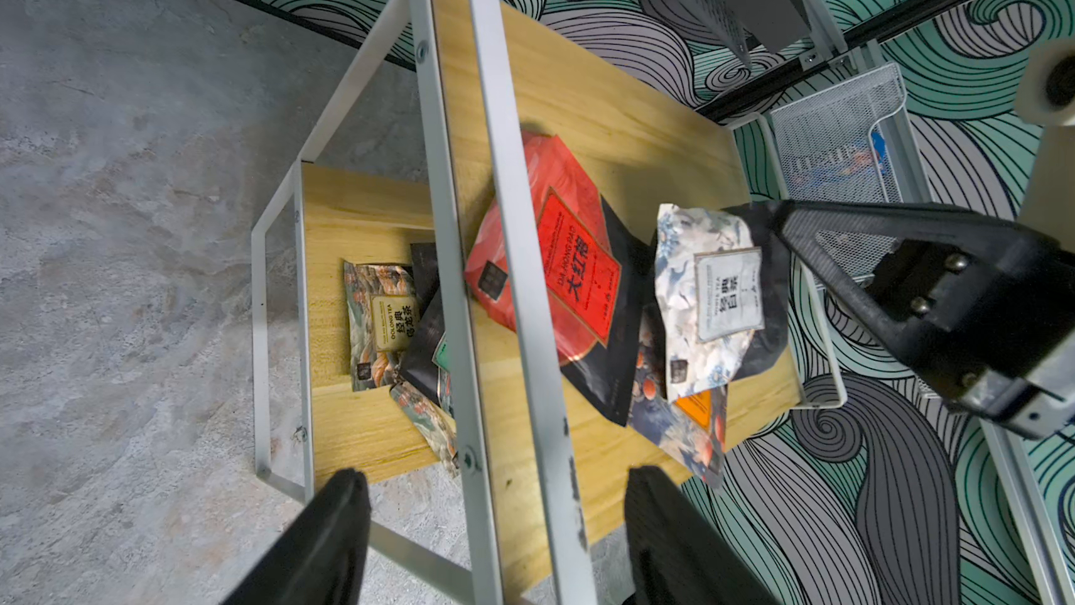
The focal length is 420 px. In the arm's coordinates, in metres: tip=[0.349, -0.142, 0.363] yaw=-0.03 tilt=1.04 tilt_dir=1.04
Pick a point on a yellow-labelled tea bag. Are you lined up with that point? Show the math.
Yellow-labelled tea bag: at (391, 321)
Where the gripper would land, going straight down: (226, 451)
Offset right in the image ≈ 0.057 m
Offset up in the image ≈ 0.079 m
Image right, in the arm's axes = (cos(yaw), sin(yaw)) = (cos(-0.03), sin(-0.03)) = (1.000, -0.030)
Image up, in the arm's axes = (-sin(yaw), cos(yaw)) = (0.030, 1.000)
Move = offset right * image right + offset up * image up = 0.057 * (1.000, -0.030) + 0.079 * (0.030, 1.000) = (0.059, 0.077) m
Goal = tip + move = (0.349, -0.142) + (0.059, 0.077) = (0.408, -0.065) m
Length of the move = sqrt(0.059^2 + 0.077^2) = 0.097 m
Lined up (within 0.02 m)? 0.097 >= 0.02, so no
